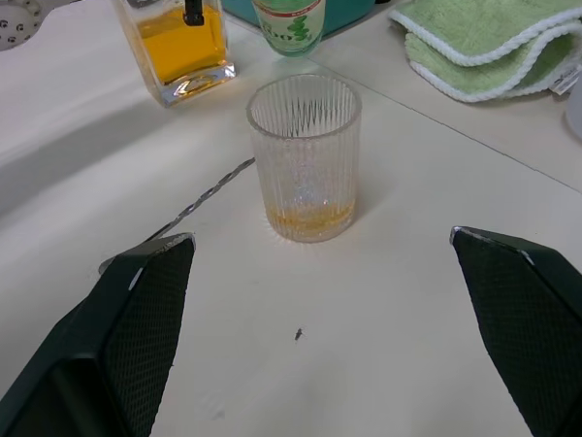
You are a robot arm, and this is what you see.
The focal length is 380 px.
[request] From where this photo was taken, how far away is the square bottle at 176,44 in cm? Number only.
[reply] 36.5
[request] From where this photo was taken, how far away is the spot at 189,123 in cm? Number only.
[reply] 37.8
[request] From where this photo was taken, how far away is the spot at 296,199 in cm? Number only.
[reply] 24.3
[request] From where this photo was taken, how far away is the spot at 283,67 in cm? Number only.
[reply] 43.3
